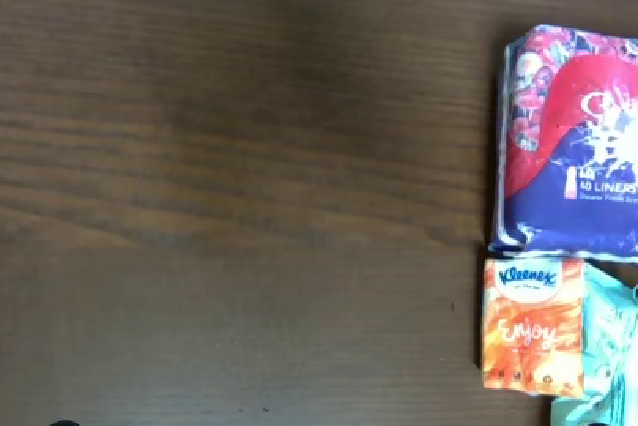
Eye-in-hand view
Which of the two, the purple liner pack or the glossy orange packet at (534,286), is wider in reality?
purple liner pack
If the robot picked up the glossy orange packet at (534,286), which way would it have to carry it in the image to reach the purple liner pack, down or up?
up
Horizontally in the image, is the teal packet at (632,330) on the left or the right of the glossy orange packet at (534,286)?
right
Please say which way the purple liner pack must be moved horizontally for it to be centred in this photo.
left
